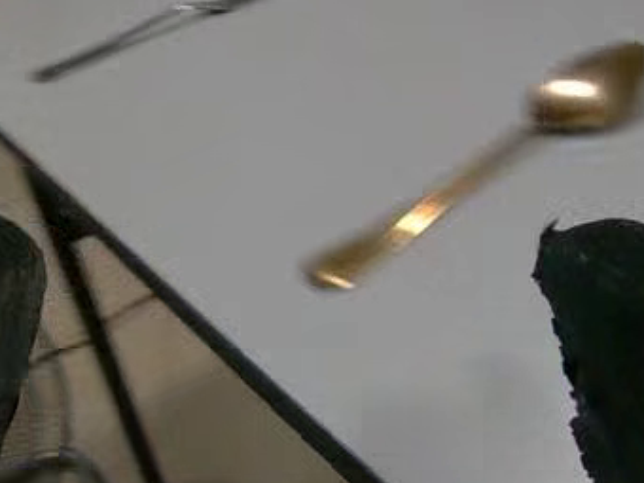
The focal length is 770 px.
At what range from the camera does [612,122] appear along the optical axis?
0.310 meters

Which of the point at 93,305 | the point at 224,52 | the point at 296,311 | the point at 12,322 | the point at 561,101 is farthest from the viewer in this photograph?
the point at 93,305

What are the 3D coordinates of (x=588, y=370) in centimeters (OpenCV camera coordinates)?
(3.0, 1.5, 9.3)

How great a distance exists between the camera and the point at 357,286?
26.2cm

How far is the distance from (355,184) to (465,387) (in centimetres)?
11.1

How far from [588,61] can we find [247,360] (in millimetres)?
184

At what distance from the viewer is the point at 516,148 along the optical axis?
1.013 feet

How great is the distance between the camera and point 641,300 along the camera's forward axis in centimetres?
8.4

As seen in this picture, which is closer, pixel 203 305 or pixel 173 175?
pixel 203 305

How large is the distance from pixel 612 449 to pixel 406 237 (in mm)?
189

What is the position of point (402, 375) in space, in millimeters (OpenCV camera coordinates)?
(23, 39, 230)

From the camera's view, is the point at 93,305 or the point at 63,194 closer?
the point at 63,194

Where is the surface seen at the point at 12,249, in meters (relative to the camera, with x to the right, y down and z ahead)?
(-0.038, 0.001, 0.091)

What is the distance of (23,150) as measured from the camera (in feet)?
1.302

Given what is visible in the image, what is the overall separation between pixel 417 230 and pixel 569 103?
0.084 meters

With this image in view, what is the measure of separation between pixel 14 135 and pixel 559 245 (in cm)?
37.3

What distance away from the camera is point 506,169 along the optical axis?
299 millimetres

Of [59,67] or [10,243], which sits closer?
[10,243]

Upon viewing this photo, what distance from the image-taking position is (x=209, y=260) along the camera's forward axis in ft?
0.953

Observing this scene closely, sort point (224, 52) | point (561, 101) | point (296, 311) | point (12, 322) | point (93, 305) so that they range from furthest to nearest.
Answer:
1. point (93, 305)
2. point (224, 52)
3. point (561, 101)
4. point (296, 311)
5. point (12, 322)

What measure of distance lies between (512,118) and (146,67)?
0.225m

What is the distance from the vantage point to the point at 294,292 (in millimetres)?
267

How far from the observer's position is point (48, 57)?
0.486 metres
